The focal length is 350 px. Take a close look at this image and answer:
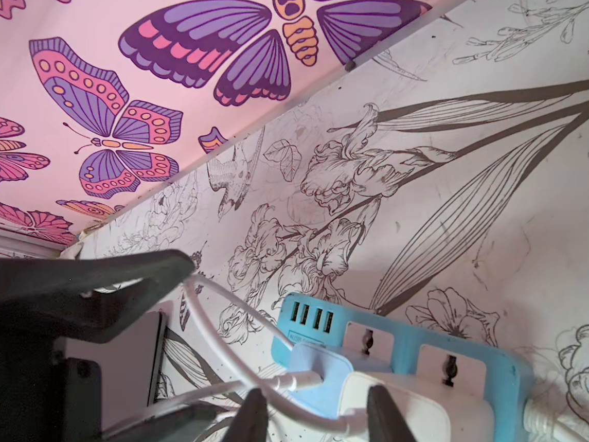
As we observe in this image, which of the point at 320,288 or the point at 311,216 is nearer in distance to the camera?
the point at 320,288

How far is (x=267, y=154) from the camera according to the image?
390mm

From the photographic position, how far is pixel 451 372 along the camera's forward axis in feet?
0.59

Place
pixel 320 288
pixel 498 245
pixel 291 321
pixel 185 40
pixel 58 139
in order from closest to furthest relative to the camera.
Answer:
pixel 498 245, pixel 291 321, pixel 320 288, pixel 185 40, pixel 58 139

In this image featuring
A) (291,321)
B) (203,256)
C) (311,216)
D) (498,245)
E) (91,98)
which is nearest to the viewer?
(498,245)

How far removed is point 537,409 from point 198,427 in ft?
0.52

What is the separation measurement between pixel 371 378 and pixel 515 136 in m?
0.17

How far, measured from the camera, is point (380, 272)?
0.831ft

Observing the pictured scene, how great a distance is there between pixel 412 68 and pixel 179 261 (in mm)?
247

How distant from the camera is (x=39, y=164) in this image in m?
0.57

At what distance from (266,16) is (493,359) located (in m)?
0.33

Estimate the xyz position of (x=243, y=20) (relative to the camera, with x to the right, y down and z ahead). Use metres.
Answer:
(-0.049, -0.184, 0.340)

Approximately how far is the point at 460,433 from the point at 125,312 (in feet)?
0.49

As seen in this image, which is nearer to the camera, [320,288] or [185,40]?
[320,288]

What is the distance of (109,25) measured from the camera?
353 millimetres

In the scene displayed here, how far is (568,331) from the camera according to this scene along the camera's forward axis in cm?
17.1

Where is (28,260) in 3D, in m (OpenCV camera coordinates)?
(-0.102, 0.014, 0.141)

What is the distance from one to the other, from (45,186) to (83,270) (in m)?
0.60

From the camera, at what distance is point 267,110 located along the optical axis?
445mm

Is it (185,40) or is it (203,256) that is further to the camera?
(203,256)

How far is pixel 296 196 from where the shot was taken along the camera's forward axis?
0.34 meters

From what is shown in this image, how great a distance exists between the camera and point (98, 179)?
0.60m

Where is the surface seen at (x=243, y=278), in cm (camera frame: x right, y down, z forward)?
(-5.0, 5.3, 35.6)
